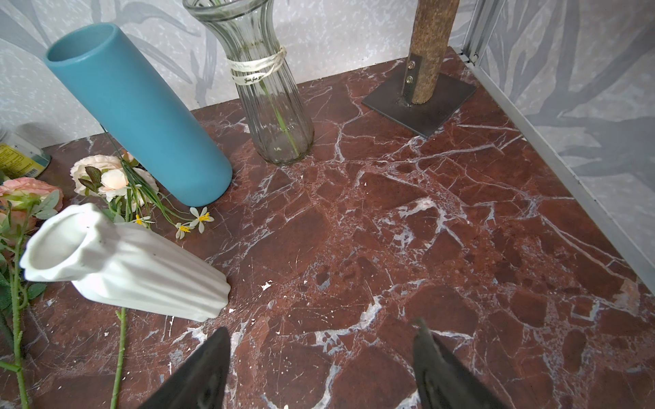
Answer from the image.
**Question:** If the blue vase were moved slightly leftward in the frame, would it get farther from the marble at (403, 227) in the image?
**Answer:** yes

**Question:** Which has less clearance from the photo's top edge, the blue vase or the marble?
**Answer:** the blue vase

**Question:** If the gripper traveled in a straight line from the camera to each object, which trip would be shorter, the marble or the blue vase?
**Answer:** the blue vase

**Question:** If the photo were rotated 90 degrees counterclockwise, would the blue vase appear below or above the marble?
**Answer:** below

**Question:** If a scanner read this picture from top to bottom, which of the marble or the blue vase would get scanned first?
**Answer:** the blue vase

**Question:** Towing the marble and the blue vase away from the lens together, is the blue vase the trailing one?
**Answer:** yes

